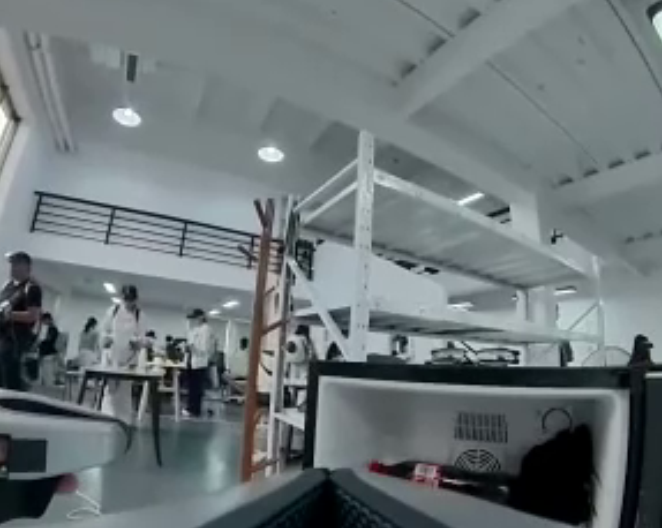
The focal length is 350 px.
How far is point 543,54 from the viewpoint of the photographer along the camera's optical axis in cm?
162.6

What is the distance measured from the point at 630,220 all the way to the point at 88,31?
15.849 feet

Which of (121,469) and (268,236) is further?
(121,469)

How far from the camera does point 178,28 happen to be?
1490 mm

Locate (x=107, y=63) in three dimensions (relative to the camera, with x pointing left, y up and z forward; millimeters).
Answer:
(3060, 2818, 4045)

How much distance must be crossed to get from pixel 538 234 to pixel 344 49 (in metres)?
2.00

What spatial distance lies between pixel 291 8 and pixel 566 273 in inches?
85.85

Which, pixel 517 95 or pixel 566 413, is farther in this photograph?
pixel 517 95

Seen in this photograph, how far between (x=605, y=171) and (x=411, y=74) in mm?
2013

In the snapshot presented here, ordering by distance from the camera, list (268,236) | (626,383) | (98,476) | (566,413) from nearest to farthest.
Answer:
(626,383) → (566,413) → (268,236) → (98,476)

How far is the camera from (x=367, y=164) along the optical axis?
3.725 feet

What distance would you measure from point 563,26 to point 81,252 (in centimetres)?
707.5

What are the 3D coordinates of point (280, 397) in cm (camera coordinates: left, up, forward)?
(21.2, -54.8, 135.5)

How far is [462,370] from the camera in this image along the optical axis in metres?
0.37

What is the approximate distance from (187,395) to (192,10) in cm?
446.8

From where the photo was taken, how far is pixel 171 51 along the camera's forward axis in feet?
4.93

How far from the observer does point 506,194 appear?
8.724ft

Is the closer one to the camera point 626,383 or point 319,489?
point 319,489

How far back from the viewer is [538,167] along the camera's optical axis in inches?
106.52

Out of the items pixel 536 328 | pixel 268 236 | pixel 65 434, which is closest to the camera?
pixel 65 434

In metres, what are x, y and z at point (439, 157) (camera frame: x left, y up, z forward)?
(-0.746, 0.746, 2.329)

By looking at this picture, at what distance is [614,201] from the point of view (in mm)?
2871

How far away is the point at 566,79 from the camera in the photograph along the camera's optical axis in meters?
1.76
